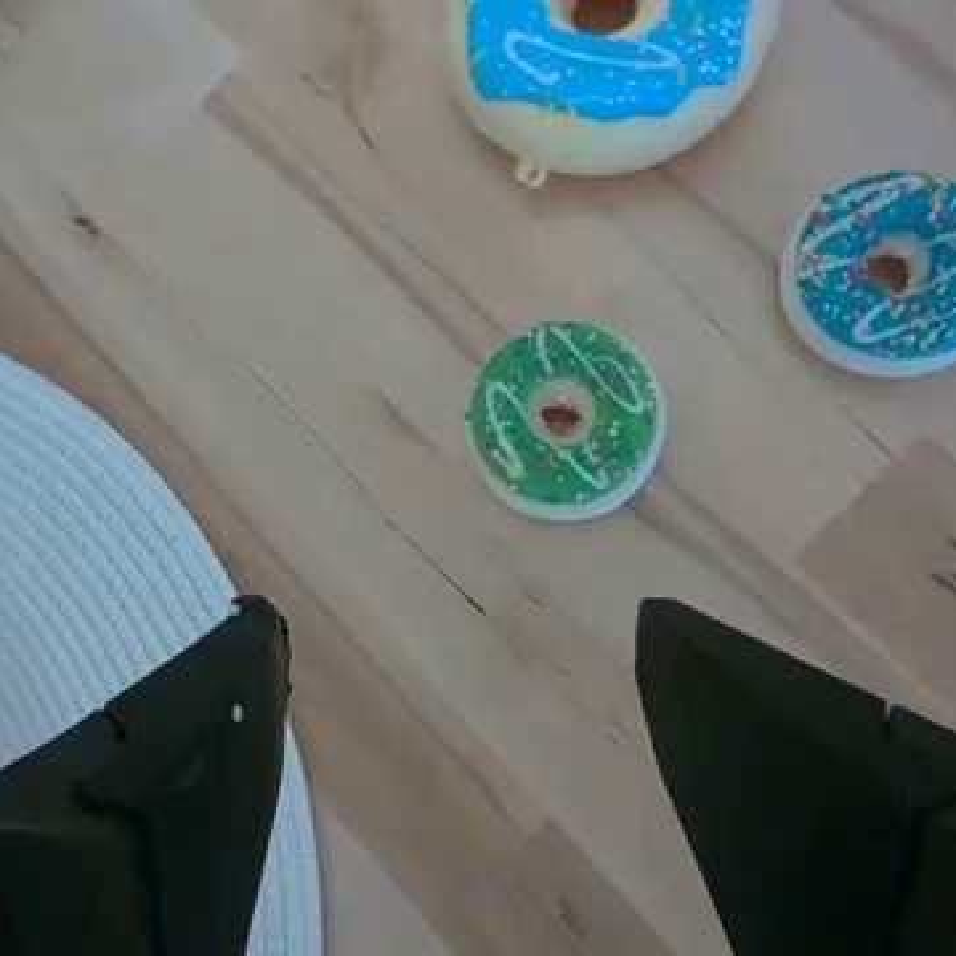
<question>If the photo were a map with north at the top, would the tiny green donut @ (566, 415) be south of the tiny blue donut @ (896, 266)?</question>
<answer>yes</answer>
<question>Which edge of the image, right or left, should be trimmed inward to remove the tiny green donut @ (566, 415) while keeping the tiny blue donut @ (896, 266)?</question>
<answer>left</answer>
